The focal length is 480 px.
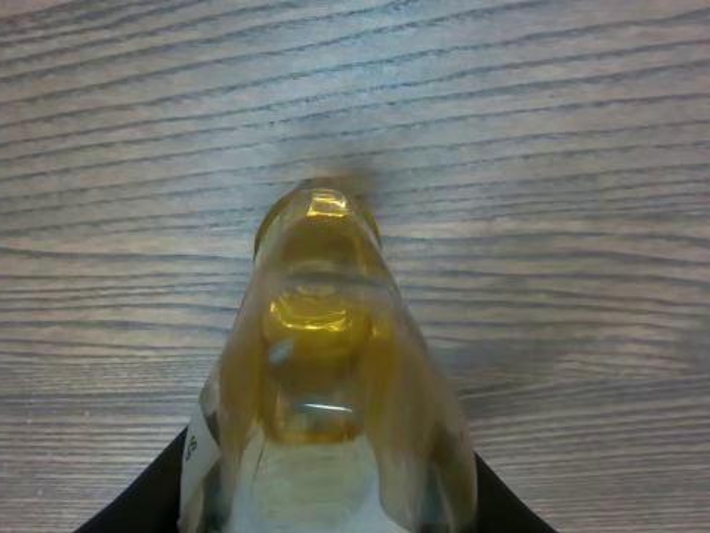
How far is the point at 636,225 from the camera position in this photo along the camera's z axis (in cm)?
20.5

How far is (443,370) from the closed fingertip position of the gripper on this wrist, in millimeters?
130

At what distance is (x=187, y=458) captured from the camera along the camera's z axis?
7.0 cm

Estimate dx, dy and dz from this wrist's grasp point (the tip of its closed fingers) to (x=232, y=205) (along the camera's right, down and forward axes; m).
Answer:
(-0.042, -0.059, 0.102)

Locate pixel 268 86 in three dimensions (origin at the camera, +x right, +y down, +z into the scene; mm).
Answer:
(-34, -71, 188)

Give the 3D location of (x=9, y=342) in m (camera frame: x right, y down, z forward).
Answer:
(-0.156, 0.034, 0.204)

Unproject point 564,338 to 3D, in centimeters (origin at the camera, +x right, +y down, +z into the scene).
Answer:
(9.0, 3.1, 21.4)

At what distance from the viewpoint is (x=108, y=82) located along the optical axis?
18.5 centimetres

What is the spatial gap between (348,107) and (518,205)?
8.0cm

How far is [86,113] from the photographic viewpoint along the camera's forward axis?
186mm

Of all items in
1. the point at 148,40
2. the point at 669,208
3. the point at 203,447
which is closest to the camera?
the point at 203,447

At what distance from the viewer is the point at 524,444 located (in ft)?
0.73

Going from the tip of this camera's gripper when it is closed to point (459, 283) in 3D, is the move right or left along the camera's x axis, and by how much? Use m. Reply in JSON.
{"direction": "right", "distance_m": 0.052}

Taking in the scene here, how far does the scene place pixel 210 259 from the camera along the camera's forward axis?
0.20m

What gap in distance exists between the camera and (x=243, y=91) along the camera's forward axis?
7.39 inches

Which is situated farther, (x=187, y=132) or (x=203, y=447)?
(x=187, y=132)

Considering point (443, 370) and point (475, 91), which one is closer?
point (475, 91)

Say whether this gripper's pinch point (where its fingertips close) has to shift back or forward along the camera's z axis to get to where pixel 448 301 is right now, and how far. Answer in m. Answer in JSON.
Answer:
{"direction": "forward", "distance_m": 0.114}

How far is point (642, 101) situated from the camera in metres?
0.20

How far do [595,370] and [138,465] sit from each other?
21.4 cm

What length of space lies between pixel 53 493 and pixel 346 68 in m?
0.24

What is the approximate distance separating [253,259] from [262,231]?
13 mm

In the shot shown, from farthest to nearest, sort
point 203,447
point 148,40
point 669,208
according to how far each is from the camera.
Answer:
point 669,208 > point 148,40 > point 203,447

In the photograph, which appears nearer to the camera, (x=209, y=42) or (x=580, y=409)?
(x=209, y=42)

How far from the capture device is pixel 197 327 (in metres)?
0.21

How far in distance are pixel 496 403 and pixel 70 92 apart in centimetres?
22.4

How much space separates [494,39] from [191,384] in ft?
0.63
